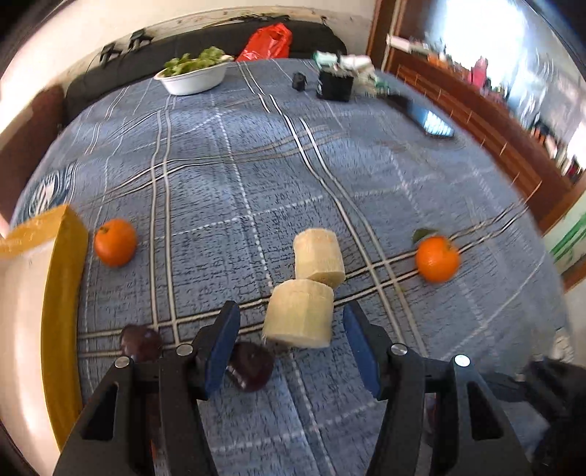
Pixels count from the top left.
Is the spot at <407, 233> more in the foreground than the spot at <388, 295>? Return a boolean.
False
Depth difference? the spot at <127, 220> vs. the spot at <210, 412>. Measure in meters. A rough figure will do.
Something like 0.06 metres.
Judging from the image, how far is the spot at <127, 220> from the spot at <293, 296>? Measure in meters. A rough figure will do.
~0.17 metres
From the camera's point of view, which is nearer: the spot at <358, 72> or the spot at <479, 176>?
It's the spot at <479, 176>.
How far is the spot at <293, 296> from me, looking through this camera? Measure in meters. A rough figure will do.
Somewhere near 0.11 metres.
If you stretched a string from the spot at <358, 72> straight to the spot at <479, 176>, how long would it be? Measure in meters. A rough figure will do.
Somewhere around 0.26 metres.
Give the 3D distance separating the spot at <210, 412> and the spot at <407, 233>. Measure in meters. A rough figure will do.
It comes to 0.20 metres.
